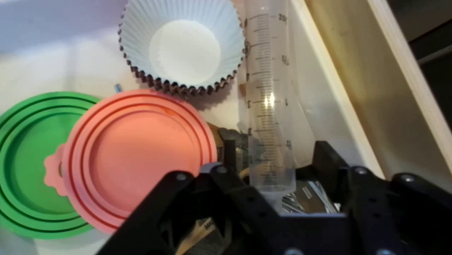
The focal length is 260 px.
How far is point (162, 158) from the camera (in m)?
0.168
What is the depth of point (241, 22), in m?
0.160
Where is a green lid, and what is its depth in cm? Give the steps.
Position in the image: (35, 148)
Endpoints: (42, 239), (51, 92)
Apparent size = sqrt((51 - 42)^2 + (239 - 92)^2) = 147 px
Physical size ≈ 8.9 cm
Depth = focal length * physical size / apparent size = 260 * 8.9 / 147 = 15.7 cm
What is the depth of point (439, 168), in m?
0.135
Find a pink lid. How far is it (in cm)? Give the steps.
Position in the image: (144, 156)
Endpoints: (64, 196), (194, 107)
Apparent size = sqrt((194 - 64)^2 + (196 - 107)^2) = 158 px
Physical size ≈ 9.4 cm
Depth = focal length * physical size / apparent size = 260 * 9.4 / 158 = 15.5 cm
